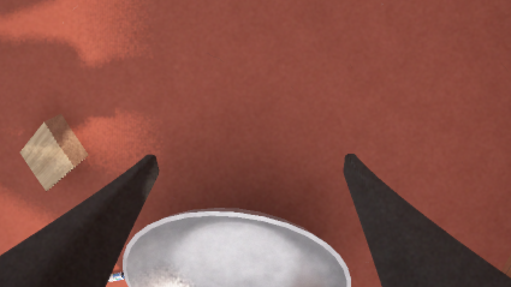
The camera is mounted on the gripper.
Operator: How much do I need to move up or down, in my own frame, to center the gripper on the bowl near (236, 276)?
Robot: Down: 134 mm.
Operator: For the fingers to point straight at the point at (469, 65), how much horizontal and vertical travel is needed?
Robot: Right: 148 mm and up: 38 mm.
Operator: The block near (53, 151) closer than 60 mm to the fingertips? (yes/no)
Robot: No.
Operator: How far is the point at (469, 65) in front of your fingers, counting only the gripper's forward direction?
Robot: ~56 mm.
